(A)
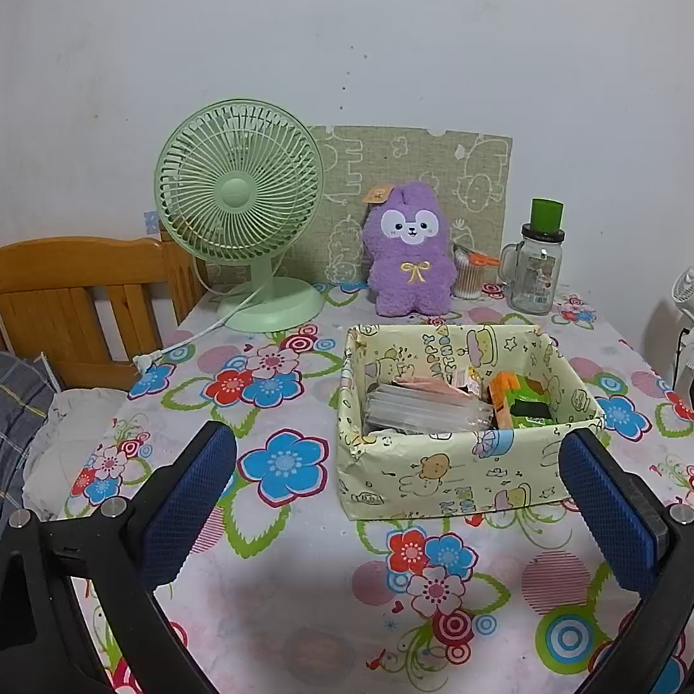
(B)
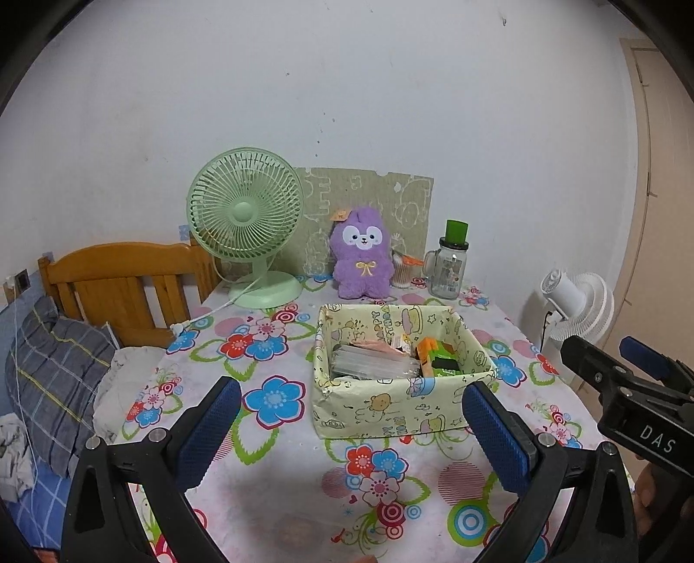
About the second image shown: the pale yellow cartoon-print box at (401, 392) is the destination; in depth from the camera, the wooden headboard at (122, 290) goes closer
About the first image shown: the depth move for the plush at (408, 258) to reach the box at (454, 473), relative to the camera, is closer
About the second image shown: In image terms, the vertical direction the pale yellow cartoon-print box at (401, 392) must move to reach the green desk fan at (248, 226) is up.
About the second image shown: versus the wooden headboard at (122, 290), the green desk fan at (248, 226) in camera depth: closer
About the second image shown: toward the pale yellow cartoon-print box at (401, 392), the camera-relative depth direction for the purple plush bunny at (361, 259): closer
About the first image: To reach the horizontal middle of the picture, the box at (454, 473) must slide left.
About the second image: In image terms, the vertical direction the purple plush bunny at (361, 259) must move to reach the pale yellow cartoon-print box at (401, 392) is down.
